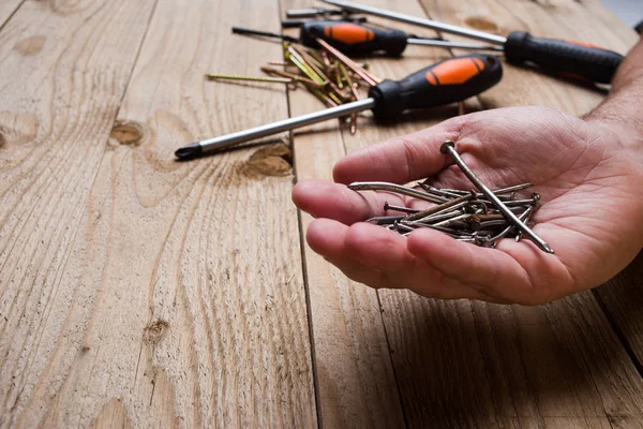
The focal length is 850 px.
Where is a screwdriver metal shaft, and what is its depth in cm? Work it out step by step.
Location: (273, 128)
Edges: (175, 153), (374, 102)
Size in pixels = √((374 - 175)² + (153 - 102)²) = 205 px
Real size ≈ 12.4 cm
Depth = focal length × real size / size in pixels = 850 × 12.4 / 205 = 51.4 cm
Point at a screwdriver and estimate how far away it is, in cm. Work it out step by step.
Location: (384, 99)
Edges: (175, 153), (499, 67)
Size in pixels = √((499 - 175)² + (153 - 67)²) = 335 px
Real size ≈ 21.3 cm
Depth = focal length × real size / size in pixels = 850 × 21.3 / 335 = 54.0 cm
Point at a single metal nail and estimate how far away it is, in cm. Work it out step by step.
Location: (493, 196)
Edges: (442, 145), (552, 253)
Size in pixels = √((552 - 442)² + (253 - 145)²) = 154 px
Real size ≈ 7.9 cm
Depth = focal length × real size / size in pixels = 850 × 7.9 / 154 = 43.6 cm
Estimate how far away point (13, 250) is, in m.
0.434
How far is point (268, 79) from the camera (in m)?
0.574
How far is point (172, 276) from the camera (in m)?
0.428
